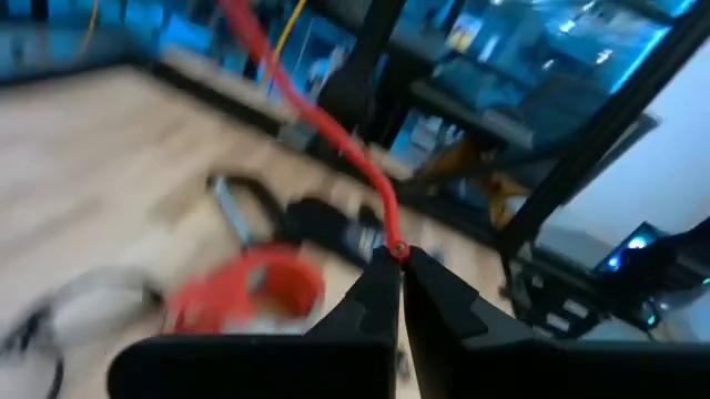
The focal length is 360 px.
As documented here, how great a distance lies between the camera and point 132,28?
2842 mm

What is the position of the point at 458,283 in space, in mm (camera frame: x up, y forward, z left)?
(-17, 78, -22)

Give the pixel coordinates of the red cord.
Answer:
(332,132)

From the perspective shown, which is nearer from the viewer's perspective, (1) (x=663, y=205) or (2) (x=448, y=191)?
(2) (x=448, y=191)

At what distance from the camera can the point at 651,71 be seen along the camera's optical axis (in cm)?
46.4

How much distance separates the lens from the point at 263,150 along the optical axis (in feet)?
1.921

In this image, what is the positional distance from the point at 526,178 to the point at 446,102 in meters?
0.533

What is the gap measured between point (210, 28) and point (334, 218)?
9.031 feet

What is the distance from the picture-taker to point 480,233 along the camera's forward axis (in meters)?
0.643

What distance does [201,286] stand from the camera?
27.3cm

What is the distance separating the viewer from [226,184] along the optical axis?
461mm

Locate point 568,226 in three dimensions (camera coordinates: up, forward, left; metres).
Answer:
(-0.193, 2.919, -1.719)

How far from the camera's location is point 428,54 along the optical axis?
3.042ft

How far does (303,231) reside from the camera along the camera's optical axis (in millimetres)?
450

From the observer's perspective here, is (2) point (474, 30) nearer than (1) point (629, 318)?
No

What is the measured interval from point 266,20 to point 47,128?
5.936 feet

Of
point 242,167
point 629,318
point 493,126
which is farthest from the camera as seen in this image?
point 493,126

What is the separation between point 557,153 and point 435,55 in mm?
524
